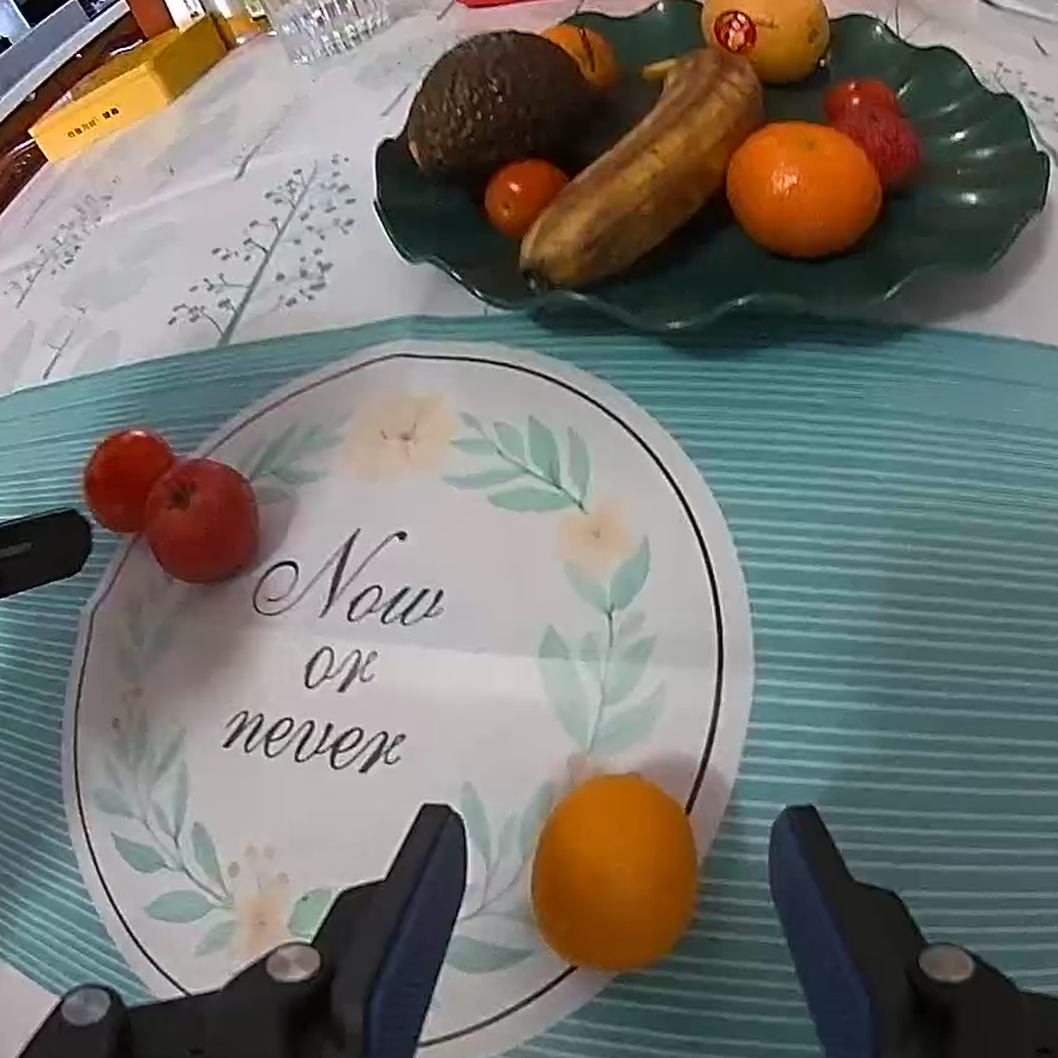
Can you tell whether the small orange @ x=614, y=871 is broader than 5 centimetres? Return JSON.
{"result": false}

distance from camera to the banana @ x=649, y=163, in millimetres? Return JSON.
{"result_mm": 174}

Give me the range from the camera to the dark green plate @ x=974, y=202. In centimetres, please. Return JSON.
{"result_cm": 18.5}

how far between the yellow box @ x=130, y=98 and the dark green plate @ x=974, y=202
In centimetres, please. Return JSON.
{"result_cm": 62.2}

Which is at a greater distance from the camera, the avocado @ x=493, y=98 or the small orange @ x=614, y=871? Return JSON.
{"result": "avocado"}

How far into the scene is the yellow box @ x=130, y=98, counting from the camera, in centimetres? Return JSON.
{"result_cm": 37.8}

